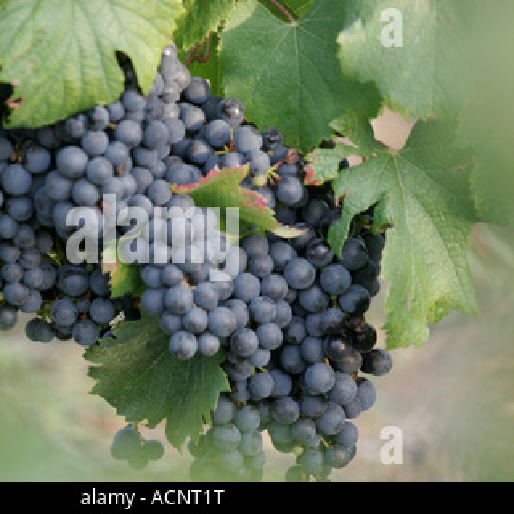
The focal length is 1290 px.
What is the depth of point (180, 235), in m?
0.514
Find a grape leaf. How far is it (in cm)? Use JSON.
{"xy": [416, 228], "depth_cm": 57.3}
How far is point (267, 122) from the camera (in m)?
0.585
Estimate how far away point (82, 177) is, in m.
0.516
